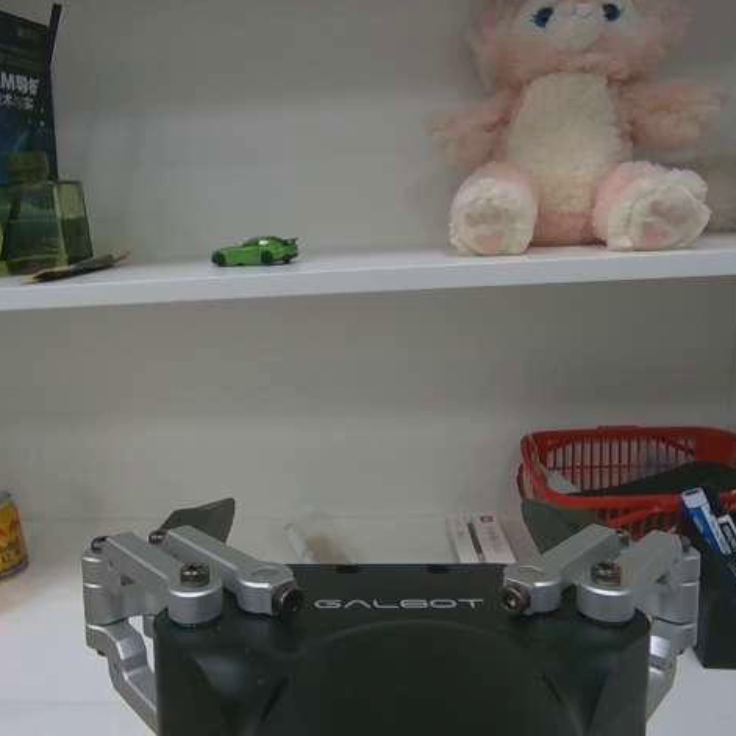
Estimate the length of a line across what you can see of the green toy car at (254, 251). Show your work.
Real size ≈ 8.2 cm
Edge pixels: (211, 253), (297, 250)
Apparent size = √((297 - 211)² + (253 - 250)²) = 86 px
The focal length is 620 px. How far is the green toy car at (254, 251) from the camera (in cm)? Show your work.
Depth = focal length × real size / apparent size = 620 × 8.2 / 86 = 59.1 cm
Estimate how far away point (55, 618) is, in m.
0.631
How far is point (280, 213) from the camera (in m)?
0.702
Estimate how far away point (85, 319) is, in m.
0.756
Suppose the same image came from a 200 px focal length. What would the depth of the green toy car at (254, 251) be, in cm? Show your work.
Depth = focal length × real size / apparent size = 200 × 8.2 / 86 = 19.1 cm
